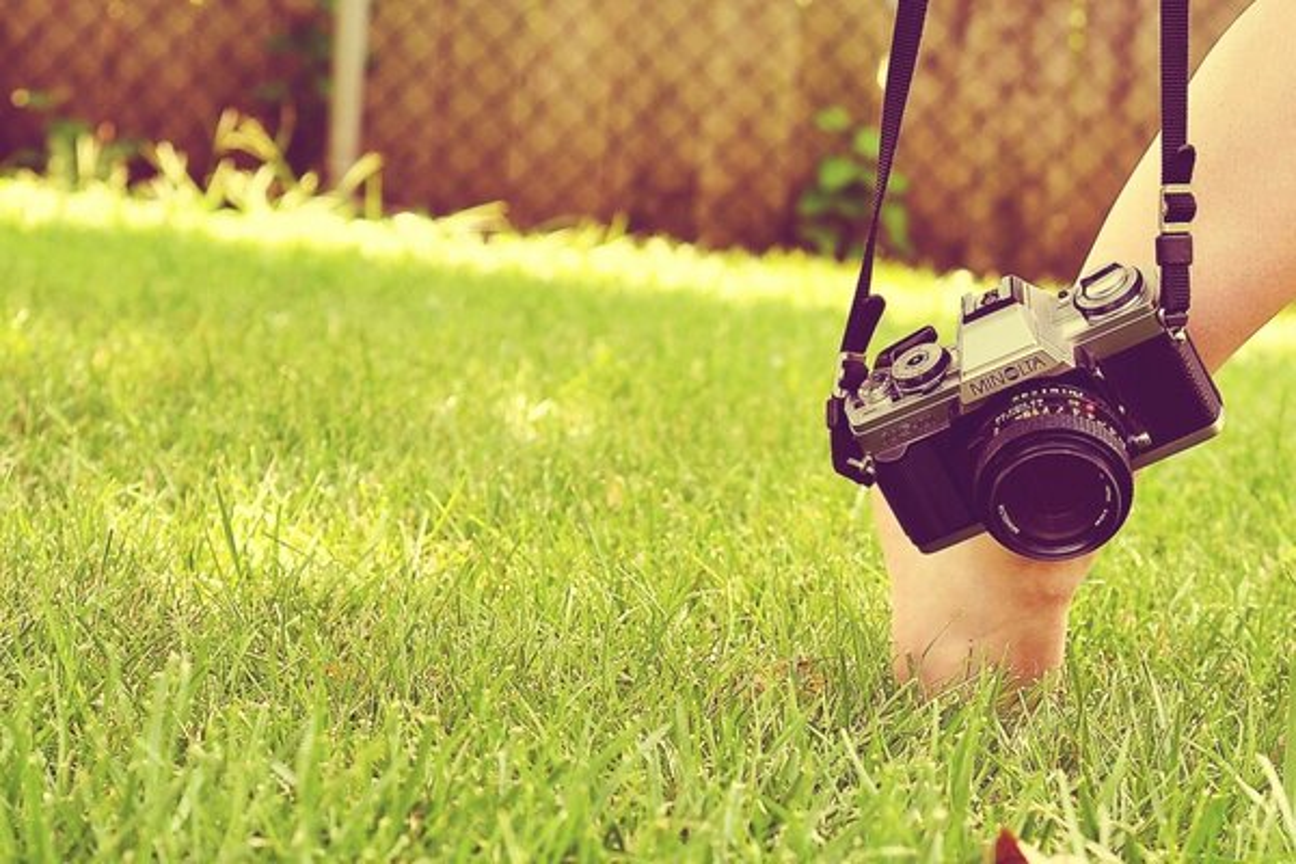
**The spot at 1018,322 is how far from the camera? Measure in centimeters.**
101.5

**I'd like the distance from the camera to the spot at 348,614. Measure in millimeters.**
1124

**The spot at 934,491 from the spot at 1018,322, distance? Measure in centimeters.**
7.3

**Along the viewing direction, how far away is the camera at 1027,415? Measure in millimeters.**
992

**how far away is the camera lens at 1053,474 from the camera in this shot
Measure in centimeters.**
99.8

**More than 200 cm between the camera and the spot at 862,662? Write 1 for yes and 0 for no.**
0

